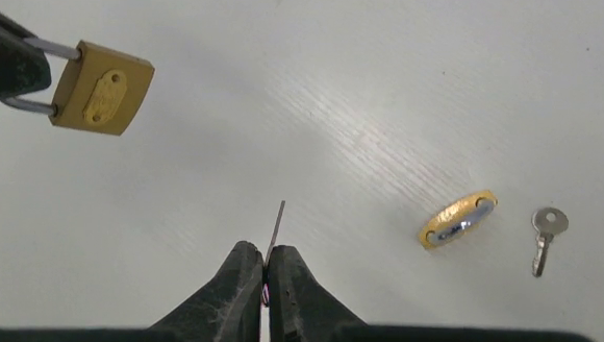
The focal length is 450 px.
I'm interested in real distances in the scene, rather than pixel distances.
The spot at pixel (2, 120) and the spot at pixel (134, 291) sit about 19.9 centimetres from each other.
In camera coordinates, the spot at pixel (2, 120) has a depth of 38.4 centimetres.
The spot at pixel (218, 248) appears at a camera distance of 32.8 centimetres.
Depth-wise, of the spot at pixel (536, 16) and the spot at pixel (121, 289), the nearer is the spot at pixel (536, 16).
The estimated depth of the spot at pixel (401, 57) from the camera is 31.1 centimetres.
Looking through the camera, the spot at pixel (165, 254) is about 33.7 centimetres away.
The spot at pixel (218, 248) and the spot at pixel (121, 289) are 9.0 centimetres apart.
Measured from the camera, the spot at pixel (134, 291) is 34.0 centimetres away.
